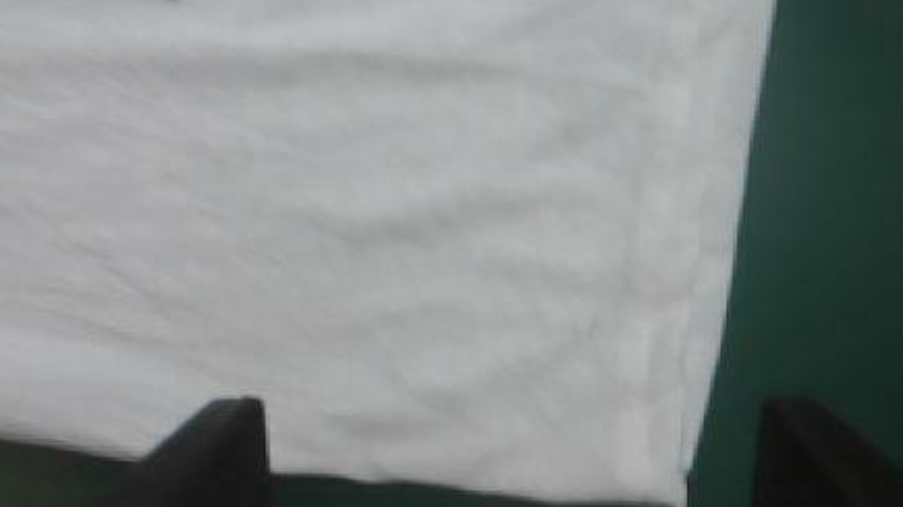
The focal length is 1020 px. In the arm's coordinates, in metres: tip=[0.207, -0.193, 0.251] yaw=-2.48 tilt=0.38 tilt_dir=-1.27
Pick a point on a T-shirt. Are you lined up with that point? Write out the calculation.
T-shirt: pixel (312, 107)
Going straight down, the gripper lands at: (430, 310)
Offset right in the image ≈ -0.031 m
Offset up in the image ≈ 0.058 m
Image right, in the arm's axes = (cos(yaw), sin(yaw)) = (cos(-2.48), sin(-2.48)) = (-0.789, -0.614)
Image up, in the arm's axes = (-sin(yaw), cos(yaw)) = (0.614, -0.789)
Move = offset right × image right + offset up × image up = -0.031 × (-0.789, -0.614) + 0.058 × (0.614, -0.789) = (0.060, -0.027) m
New position = tip + move = (0.207, -0.193) + (0.060, -0.027) = (0.267, -0.220) m
Distance to move = √(0.060² + (-0.027)²) = 0.066 m
Lined up (within 0.02 m)? 0.066 ≥ 0.02, so no
